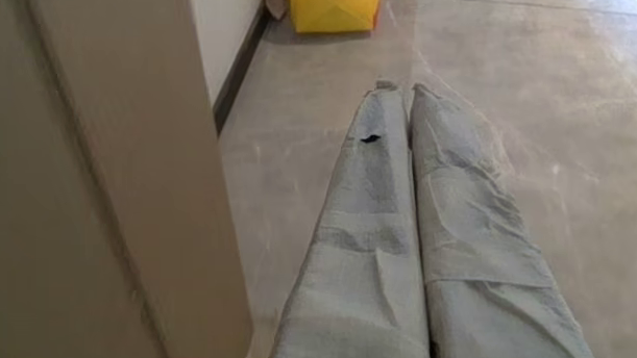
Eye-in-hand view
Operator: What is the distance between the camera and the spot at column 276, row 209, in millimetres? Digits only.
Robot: 1030
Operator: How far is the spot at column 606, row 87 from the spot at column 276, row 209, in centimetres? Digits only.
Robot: 64.2
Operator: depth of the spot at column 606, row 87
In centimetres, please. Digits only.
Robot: 120.4
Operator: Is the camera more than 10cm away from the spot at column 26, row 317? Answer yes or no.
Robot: Yes
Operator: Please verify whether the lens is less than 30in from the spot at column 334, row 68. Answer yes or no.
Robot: No
